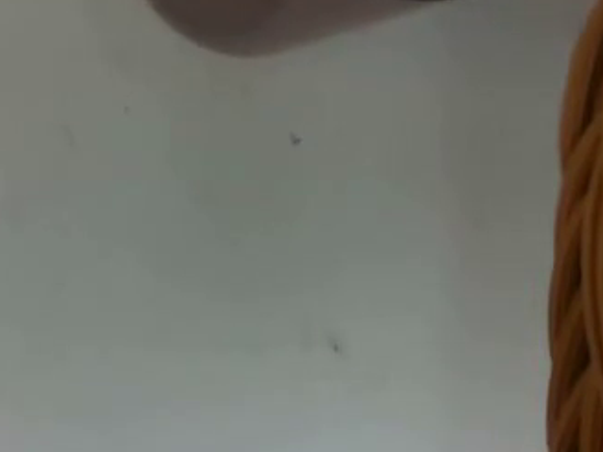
point (324, 15) depth estimate: 0.242 m.
point (133, 179) camera range: 0.297 m.
point (65, 188) camera depth: 0.289 m.
point (409, 177) z distance from camera: 0.336 m.
